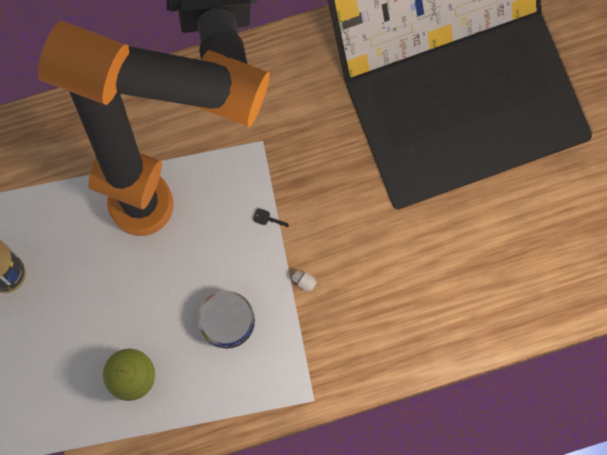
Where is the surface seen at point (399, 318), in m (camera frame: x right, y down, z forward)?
(0.147, 0.140, 2.460)

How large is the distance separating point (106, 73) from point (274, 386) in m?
0.741

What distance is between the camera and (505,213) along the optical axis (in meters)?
2.491

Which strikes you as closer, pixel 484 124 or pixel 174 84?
pixel 174 84

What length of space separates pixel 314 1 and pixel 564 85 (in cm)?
84.2

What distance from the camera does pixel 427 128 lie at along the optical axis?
98.82 inches

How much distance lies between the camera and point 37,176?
2.523m

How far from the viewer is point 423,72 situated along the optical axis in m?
2.530

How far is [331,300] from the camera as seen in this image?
246.9 cm

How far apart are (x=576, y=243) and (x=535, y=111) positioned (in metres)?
0.216

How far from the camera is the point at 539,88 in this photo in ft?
8.269

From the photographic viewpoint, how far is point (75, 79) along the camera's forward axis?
1870mm

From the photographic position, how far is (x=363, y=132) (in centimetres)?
252.5

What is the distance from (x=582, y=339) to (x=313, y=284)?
0.417 m

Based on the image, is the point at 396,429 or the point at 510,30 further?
the point at 396,429

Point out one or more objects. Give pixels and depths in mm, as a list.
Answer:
- key (266, 218): 2495 mm
- plug (304, 281): 2451 mm

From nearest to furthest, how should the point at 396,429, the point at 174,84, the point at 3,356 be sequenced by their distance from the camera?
the point at 174,84 < the point at 3,356 < the point at 396,429

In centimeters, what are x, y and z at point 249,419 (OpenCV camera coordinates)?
(-8.1, 29.0, 243.2)
